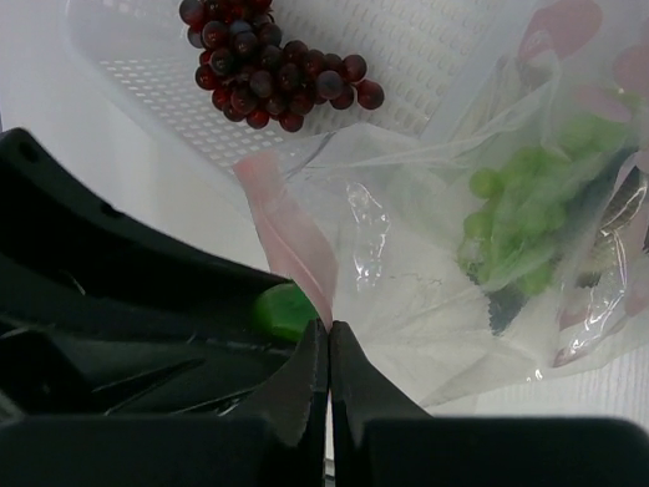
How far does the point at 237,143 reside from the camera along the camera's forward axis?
390 millimetres

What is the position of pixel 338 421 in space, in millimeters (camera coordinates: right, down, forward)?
(2, 27, 73)

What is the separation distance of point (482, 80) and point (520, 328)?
0.174 metres

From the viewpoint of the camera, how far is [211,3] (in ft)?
1.262

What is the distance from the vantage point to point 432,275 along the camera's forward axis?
33.5cm

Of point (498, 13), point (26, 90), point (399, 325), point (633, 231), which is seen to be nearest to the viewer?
point (498, 13)

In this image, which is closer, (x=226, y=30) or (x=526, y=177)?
(x=526, y=177)

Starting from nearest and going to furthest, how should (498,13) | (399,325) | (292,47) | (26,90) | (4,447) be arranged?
(4,447) → (498,13) → (399,325) → (292,47) → (26,90)

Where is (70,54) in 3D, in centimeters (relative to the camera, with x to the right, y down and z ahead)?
(-21.2, -15.8, 41.6)

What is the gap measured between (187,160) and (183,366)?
237 mm

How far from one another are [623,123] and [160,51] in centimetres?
38.1

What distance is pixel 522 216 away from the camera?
0.310m

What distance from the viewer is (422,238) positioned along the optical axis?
1.096 ft

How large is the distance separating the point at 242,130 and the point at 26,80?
39.9 cm

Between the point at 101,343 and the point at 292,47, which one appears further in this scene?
the point at 292,47

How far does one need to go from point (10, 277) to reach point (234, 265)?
75 millimetres

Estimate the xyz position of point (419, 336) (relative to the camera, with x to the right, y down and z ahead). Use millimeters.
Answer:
(69, 68, 350)

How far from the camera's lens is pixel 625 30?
0.285m

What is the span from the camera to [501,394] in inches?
14.54

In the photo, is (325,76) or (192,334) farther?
(325,76)

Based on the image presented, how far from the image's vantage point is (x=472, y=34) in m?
0.345

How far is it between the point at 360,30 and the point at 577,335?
27.8cm

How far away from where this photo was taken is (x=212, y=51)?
39.5 centimetres
